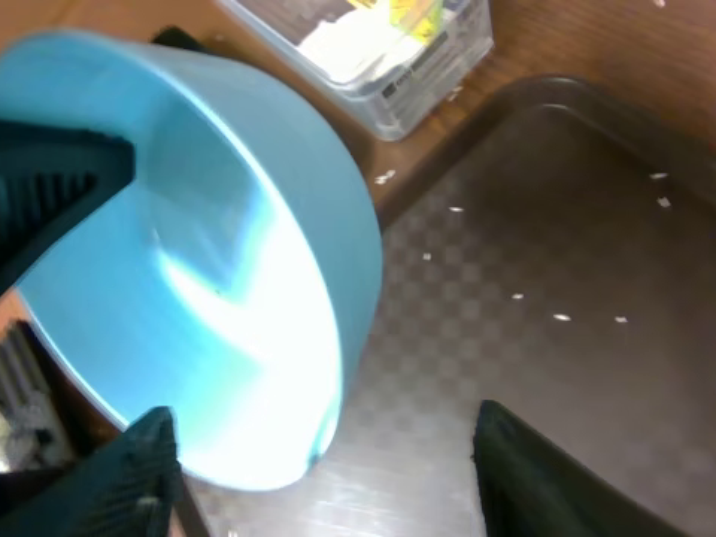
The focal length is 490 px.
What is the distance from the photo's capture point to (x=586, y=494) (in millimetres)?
68

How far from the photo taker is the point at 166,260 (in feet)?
0.57

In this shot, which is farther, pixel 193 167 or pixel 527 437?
pixel 193 167

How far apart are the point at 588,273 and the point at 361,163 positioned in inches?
7.05

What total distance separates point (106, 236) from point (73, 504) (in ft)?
0.41

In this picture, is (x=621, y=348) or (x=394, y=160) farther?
(x=394, y=160)

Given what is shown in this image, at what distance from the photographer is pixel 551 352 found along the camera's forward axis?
0.29 meters

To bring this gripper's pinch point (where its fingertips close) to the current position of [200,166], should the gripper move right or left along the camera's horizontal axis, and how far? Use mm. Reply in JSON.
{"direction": "left", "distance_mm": 45}

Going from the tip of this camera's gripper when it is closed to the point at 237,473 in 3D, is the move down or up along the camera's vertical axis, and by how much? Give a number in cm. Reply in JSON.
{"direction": "down", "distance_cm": 2.7}

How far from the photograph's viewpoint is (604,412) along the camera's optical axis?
0.27 m

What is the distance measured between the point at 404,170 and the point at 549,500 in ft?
1.02

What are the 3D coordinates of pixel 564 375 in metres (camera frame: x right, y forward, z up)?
(0.118, 0.286, -0.061)

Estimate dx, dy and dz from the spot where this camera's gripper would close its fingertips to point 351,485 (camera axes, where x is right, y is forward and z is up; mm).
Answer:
(3, 218, -106)

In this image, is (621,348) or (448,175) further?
(448,175)

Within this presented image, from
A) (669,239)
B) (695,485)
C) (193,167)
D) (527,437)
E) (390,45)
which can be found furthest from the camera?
(390,45)

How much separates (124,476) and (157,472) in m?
0.01

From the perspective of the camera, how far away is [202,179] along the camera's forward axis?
158mm

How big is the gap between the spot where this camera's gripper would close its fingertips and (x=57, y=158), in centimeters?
10.2

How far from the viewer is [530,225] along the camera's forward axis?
12.45 inches

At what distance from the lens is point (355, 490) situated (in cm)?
31.1

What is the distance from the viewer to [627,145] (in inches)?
12.10

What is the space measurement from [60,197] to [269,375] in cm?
8.5

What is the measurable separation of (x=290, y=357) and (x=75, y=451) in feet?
1.07

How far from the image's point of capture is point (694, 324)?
0.888ft

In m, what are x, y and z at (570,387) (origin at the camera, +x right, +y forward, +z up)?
(0.120, 0.283, -0.067)

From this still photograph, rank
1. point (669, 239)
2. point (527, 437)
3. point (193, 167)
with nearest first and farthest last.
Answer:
point (527, 437), point (193, 167), point (669, 239)

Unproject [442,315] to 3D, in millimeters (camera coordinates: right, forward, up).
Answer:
(54, 321, -31)
